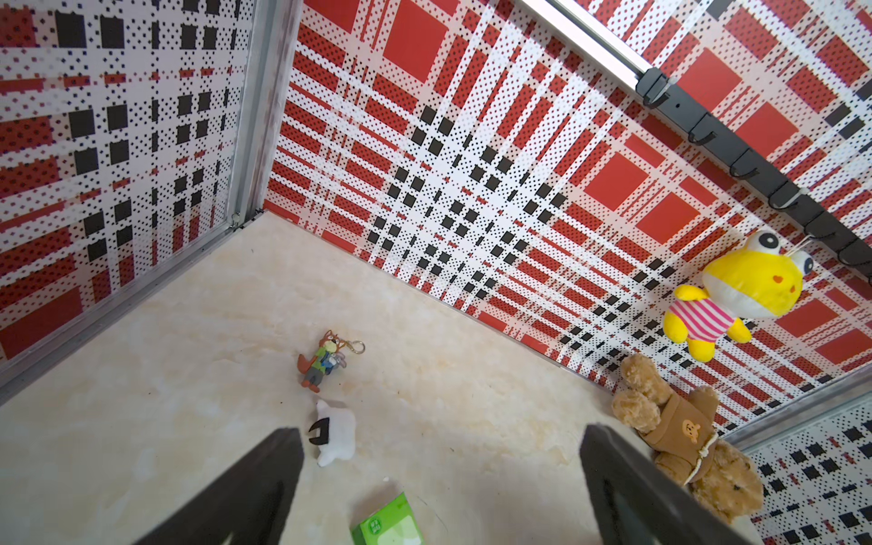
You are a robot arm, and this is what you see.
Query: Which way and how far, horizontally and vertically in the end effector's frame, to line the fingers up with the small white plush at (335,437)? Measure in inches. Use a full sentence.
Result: Move the gripper 4.3 inches to the left and 8.1 inches down.
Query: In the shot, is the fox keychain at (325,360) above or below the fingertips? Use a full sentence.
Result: In the shot, the fox keychain at (325,360) is above the fingertips.
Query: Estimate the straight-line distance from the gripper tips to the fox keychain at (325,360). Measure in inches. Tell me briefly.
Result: About 12.9 inches straight-line.
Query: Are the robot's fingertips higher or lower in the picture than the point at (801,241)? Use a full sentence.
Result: In the picture, the robot's fingertips appear lower than the point at (801,241).
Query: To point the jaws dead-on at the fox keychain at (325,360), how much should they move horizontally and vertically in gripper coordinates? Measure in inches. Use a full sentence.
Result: It's 5.6 inches to the left and 7.2 inches down in the gripper's frame.
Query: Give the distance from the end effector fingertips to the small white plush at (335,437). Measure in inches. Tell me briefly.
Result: Approximately 11.0 inches.
